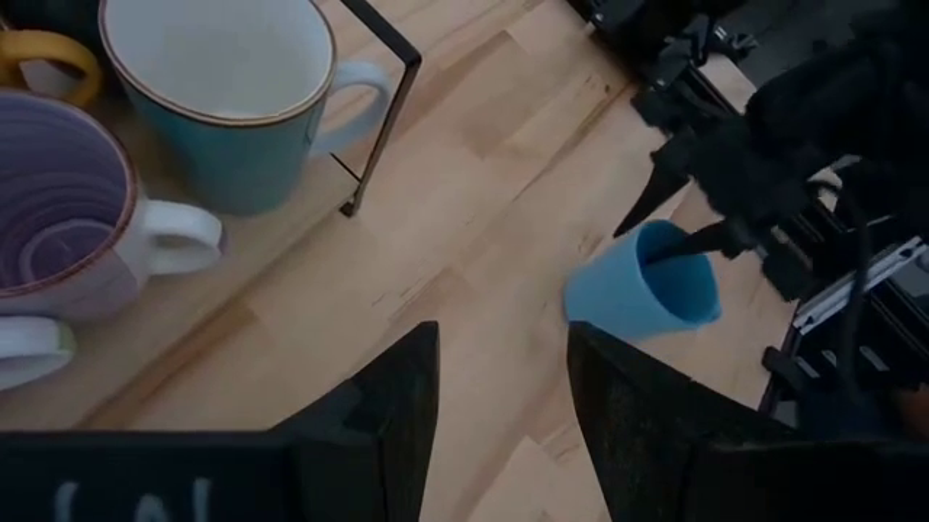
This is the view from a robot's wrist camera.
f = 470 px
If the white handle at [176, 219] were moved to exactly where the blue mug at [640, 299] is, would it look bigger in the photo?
no

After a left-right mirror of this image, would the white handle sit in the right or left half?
right

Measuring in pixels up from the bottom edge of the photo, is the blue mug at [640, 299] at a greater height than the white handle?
no

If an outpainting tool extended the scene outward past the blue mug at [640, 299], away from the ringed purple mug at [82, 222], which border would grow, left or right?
right

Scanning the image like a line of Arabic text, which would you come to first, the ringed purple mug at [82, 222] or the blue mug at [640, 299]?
the blue mug

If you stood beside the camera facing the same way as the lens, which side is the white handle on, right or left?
left

